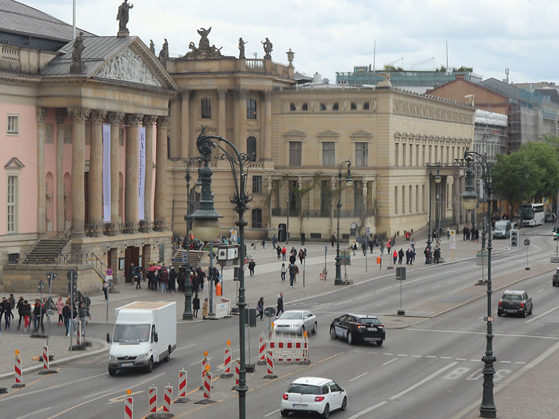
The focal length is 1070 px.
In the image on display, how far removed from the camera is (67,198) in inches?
2709

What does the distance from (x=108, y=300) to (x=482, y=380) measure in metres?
25.0

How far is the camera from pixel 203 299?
60.5 meters

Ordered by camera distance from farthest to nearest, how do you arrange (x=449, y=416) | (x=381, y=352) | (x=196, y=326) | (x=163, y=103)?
(x=163, y=103)
(x=196, y=326)
(x=381, y=352)
(x=449, y=416)

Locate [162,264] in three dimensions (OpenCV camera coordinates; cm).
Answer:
(-776, 366, 7187)

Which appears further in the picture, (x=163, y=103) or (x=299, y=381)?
(x=163, y=103)

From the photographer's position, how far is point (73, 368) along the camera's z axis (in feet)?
132

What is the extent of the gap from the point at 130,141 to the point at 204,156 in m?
50.1

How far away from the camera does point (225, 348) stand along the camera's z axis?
43243 mm

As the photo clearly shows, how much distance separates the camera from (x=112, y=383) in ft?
121

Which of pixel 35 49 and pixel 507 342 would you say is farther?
pixel 35 49

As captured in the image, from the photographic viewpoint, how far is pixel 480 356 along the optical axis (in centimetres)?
4129

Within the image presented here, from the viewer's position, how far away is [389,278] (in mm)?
73142

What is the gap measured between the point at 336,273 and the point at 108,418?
39.2 m

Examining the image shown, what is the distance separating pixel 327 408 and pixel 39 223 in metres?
38.5

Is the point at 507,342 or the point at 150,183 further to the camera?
the point at 150,183

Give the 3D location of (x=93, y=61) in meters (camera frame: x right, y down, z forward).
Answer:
(-11.37, -9.10, 66.14)

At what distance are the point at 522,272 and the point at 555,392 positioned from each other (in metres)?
43.7

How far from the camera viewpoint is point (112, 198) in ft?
226

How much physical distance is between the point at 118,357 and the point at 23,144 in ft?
95.7

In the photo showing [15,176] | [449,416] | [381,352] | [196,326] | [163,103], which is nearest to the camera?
[449,416]

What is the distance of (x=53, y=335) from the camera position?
158 ft

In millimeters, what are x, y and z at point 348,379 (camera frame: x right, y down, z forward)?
(2408, 5880, 36955)
